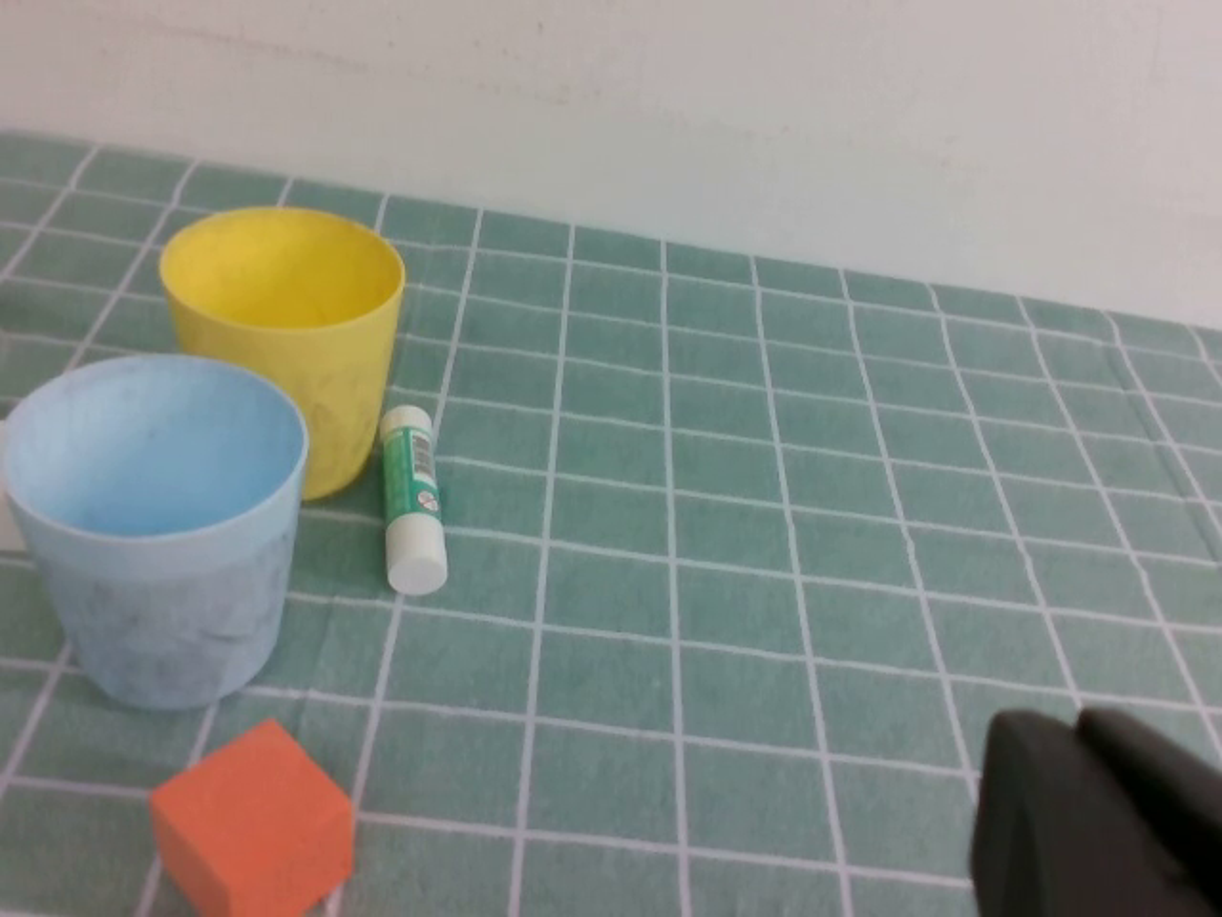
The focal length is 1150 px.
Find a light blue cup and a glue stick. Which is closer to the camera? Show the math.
Light blue cup: at (149, 467), depth ≈ 35.9 cm
Glue stick: at (417, 568), depth ≈ 39.8 cm
Compare the depths: 35.9 < 39.8
Answer: light blue cup
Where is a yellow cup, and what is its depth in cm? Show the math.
Position in the image: (287, 295)
Edge pixels: (218, 214), (379, 408)
Span in pixels = √((379 - 218)² + (408 - 214)²) = 252 px
Real span ≈ 8.8 cm
Distance = focal length · real span / span in pixels = 1150 · 8.8 / 252 = 40.2 cm
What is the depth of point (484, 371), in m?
0.515
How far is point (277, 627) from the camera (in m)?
0.368
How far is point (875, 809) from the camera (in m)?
0.372
